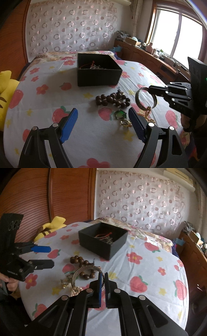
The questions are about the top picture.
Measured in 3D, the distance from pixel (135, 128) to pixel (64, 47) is two hundred eleven centimetres.
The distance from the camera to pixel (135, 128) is eight centimetres.
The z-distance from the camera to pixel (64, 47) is one hundred sixty-one centimetres.
